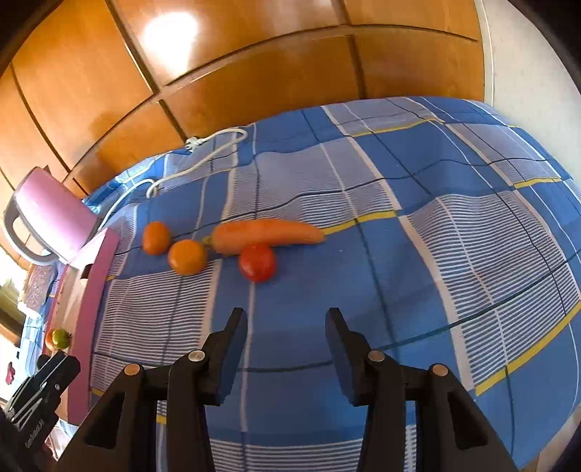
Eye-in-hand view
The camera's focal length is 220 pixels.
depth reading for the surface at <262, 362> ... 13.2 cm.
camera depth of the surface at <232, 333> ... 9.3 cm.
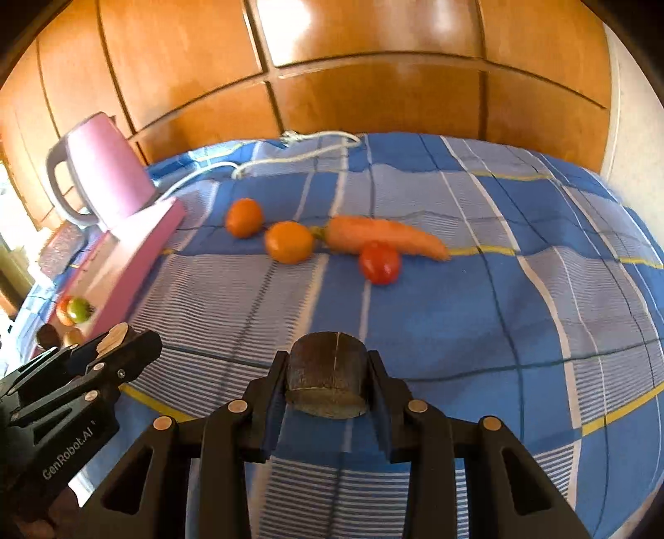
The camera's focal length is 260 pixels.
depth reading for the surface at <524, 409> ... 9.2 cm.
camera depth of the surface at <501, 350> ... 12.0 cm.
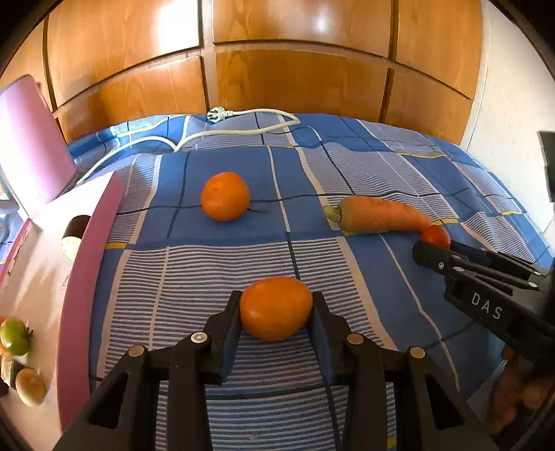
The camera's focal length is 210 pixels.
depth reading for the surface at <358, 221> ... 15.2 cm.
camera depth of the surface at <322, 186> ... 20.6 cm.
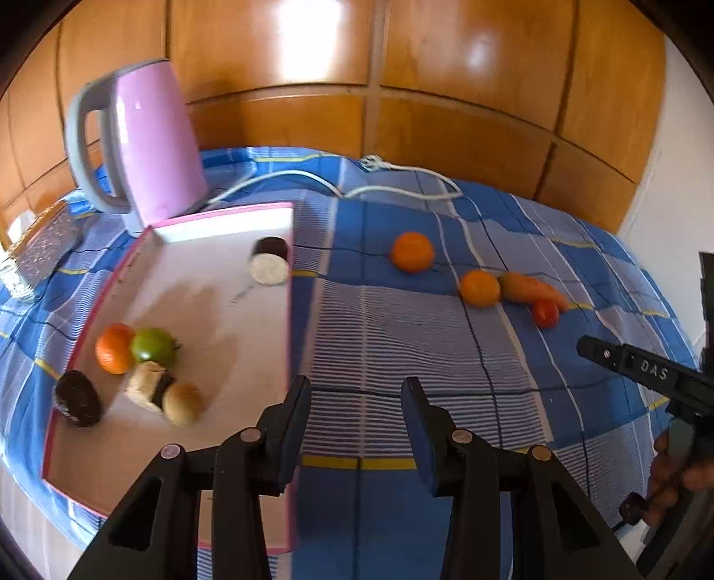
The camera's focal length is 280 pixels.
depth reading for the surface at <374, 371> ... 18.1 cm.
camera depth of the surface at <462, 138> ... 40.5 cm.
